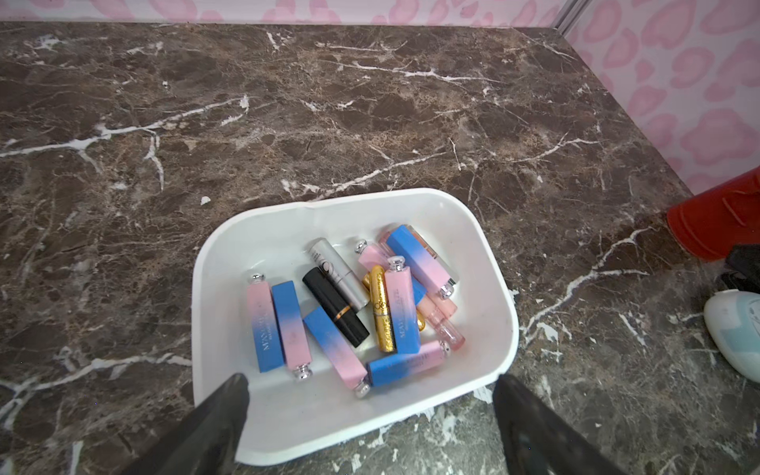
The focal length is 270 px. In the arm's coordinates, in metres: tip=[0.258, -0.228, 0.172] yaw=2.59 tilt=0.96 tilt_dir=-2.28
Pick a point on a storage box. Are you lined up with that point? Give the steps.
Storage box: at (310, 414)
Spot straight below the gripper: (332, 384)
Gap right in the picture ≈ -0.018 m
Gap up in the picture ≈ -0.020 m
Picture right, in the arm's axes = (cos(yaw), sin(yaw)) = (cos(2.59), sin(2.59)) = (-0.852, 0.524)
Picture up, in the arm's axes = (-sin(yaw), cos(yaw)) = (-0.524, -0.852)
Move = gap right × picture right + gap up × picture up = -0.018 × (-0.852, 0.524) + (-0.020) × (-0.524, -0.852) = (0.026, 0.008) m
Goal = tip + move = (0.258, -0.228) + (0.026, 0.008) = (0.284, -0.220) m
Length of the move = √(0.026² + 0.008²) = 0.027 m
Lined up (within 0.02 m)? 0.027 ≥ 0.02, so no
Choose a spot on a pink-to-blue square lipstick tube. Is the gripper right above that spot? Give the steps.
Pink-to-blue square lipstick tube: at (259, 294)
Spot straight below the gripper: (332, 384)
Gap right in the picture ≈ -0.071 m
Gap up in the picture ≈ 0.067 m
Picture right, in the arm's axes = (cos(yaw), sin(yaw)) = (cos(2.59), sin(2.59)) = (-0.852, 0.524)
Picture up, in the arm's axes = (-sin(yaw), cos(yaw)) = (-0.524, -0.852)
Move = gap right × picture right + gap up × picture up = -0.071 × (-0.852, 0.524) + 0.067 × (-0.524, -0.852) = (0.025, -0.094) m
Goal = tip + move = (0.258, -0.228) + (0.025, -0.094) = (0.283, -0.322) m
Length of the move = √(0.025² + (-0.094)²) = 0.097 m
Lined up (within 0.02 m)? 0.097 ≥ 0.02, so no
